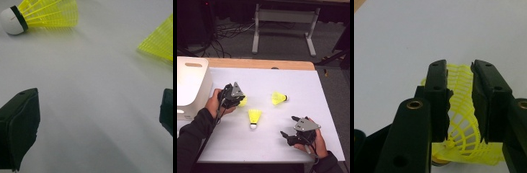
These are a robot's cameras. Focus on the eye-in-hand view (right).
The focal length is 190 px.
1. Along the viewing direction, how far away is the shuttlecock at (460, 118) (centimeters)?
16.0
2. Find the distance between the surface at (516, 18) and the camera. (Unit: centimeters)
19.0
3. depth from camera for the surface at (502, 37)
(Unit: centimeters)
18.6
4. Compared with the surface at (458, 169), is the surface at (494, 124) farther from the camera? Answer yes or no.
no
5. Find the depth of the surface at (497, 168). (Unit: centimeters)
13.9
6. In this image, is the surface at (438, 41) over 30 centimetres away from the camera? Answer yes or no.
no
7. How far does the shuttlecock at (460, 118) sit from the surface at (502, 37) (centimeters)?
9.3
